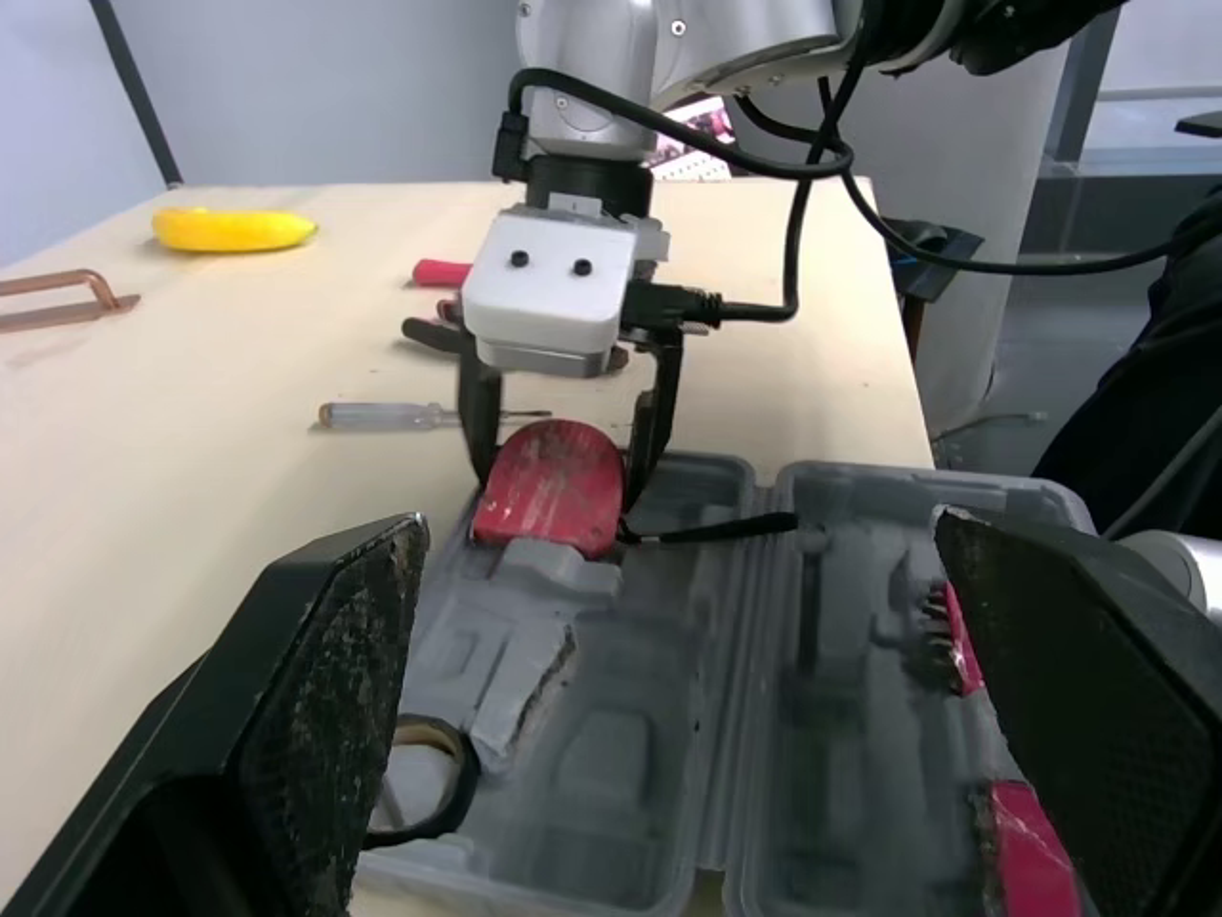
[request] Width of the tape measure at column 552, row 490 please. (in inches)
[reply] 2.3 in
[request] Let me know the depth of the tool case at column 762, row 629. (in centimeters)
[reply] 26.0 cm
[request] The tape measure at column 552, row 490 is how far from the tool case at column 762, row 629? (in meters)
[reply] 0.107 m
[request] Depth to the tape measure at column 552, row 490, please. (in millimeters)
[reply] 318 mm
